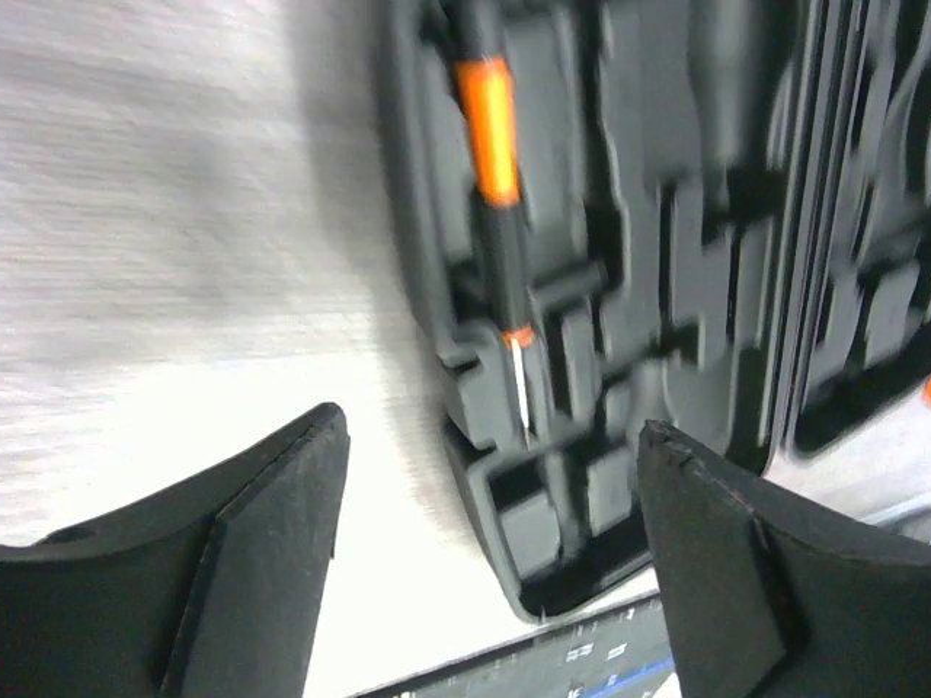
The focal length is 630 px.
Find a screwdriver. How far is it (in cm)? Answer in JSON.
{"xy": [485, 79], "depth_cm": 14.5}
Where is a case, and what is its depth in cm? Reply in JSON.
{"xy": [773, 144], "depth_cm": 21.5}
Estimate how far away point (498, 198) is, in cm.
16.1
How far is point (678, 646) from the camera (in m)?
0.116
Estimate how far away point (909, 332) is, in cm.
34.4
